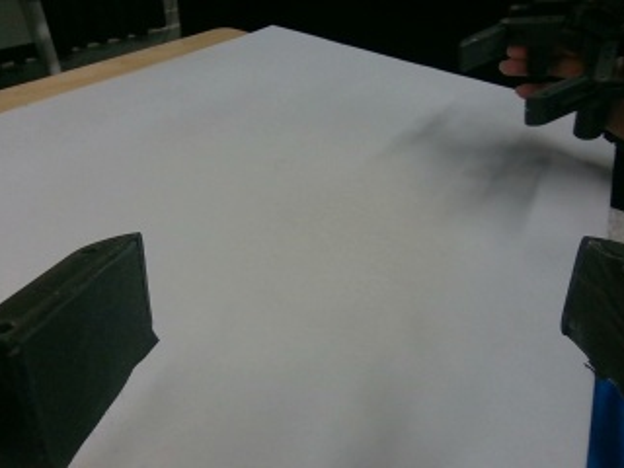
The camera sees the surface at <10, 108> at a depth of 417 millimetres.
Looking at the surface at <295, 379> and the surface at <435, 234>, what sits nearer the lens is the surface at <295, 379>.
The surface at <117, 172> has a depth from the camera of 332 millimetres.
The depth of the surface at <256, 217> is 306 millimetres.
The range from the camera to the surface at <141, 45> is 1914 millimetres.
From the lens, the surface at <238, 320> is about 236 millimetres away.
